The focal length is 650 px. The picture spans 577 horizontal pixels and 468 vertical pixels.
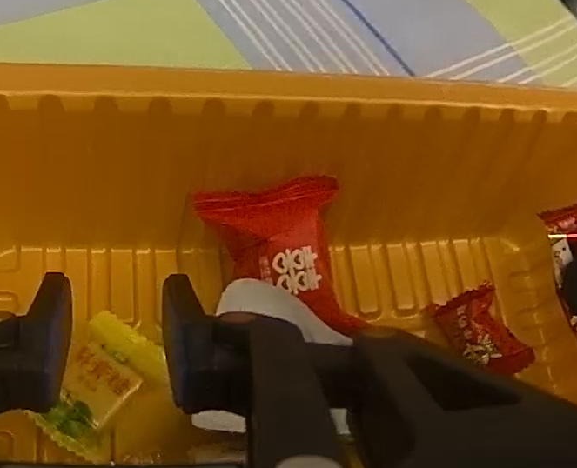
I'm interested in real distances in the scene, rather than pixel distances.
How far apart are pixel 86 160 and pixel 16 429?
0.088m

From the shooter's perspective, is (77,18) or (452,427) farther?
(77,18)

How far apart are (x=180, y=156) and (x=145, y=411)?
8.2 centimetres

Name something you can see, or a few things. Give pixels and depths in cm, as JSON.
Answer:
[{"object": "orange tray", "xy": [50, 137], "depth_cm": 17.7}, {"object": "red packet", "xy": [281, 259], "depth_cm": 20.3}, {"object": "yellow candy", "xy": [96, 385], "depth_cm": 19.1}]

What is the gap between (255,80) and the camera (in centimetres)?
18.8

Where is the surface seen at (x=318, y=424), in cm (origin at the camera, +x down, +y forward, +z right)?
(2.3, 7.7, 0.4)

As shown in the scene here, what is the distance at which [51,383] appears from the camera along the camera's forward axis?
0.329 ft

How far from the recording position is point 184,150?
19.2 centimetres

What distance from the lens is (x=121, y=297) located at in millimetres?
214

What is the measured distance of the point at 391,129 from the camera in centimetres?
20.6

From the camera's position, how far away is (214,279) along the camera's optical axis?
22.6 centimetres

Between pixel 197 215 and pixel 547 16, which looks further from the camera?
pixel 547 16

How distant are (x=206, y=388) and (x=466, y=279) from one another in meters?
0.174

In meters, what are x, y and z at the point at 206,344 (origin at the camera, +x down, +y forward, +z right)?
(0.019, 0.108, -0.013)

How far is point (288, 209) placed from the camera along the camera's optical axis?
208 millimetres

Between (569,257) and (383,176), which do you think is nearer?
(569,257)

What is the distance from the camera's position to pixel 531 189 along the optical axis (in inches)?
9.91

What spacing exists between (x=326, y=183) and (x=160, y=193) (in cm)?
5.5
